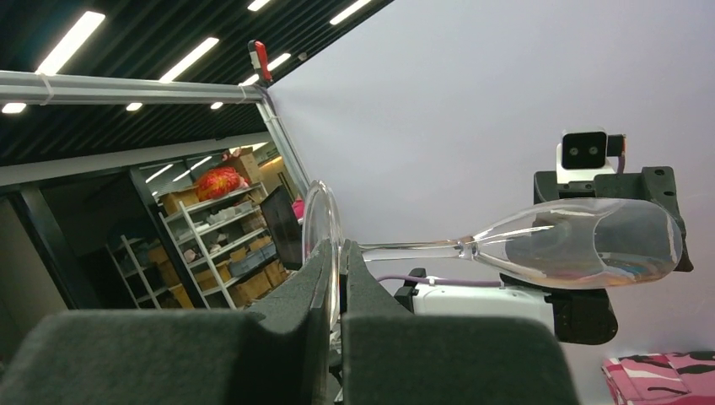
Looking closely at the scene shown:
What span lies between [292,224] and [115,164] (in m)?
4.159

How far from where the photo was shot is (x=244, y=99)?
0.841 m

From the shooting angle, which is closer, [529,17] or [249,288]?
[529,17]

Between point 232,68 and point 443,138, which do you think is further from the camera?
point 232,68

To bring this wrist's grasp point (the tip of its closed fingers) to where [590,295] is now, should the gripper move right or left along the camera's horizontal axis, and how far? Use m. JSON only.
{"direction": "right", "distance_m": 0.273}

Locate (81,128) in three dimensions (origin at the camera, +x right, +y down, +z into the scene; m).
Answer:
(-2.534, -0.665, 3.332)

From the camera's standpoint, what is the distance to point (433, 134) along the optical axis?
30.86 inches

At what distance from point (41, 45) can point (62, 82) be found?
223.6 cm

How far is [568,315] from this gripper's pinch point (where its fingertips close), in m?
0.386

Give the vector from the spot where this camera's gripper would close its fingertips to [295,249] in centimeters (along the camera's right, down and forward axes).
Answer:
(-13.3, 9.7, 71.4)

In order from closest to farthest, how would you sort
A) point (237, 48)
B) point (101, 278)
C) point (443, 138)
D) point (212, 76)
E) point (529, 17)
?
1. point (529, 17)
2. point (443, 138)
3. point (237, 48)
4. point (212, 76)
5. point (101, 278)

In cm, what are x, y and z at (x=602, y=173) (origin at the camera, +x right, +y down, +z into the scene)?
(25.7, -2.8, 37.2)

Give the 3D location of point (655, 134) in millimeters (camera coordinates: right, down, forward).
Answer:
(534, -116, 634)

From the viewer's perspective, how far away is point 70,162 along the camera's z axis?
147.24 inches

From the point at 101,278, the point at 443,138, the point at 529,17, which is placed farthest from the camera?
the point at 101,278

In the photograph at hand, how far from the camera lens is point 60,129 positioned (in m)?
3.179

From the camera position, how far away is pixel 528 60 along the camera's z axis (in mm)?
680

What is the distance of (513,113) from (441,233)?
0.978ft

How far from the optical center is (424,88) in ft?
2.517

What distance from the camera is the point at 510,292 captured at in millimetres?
457

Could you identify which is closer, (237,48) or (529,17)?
(529,17)

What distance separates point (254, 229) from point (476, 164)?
4334 mm

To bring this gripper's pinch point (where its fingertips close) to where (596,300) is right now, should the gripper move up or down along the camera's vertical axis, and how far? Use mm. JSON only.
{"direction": "down", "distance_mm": 93}

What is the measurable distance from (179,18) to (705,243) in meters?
2.834

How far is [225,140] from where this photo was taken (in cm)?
517.7

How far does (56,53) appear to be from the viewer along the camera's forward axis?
2.160m

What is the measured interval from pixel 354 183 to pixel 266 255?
4088mm
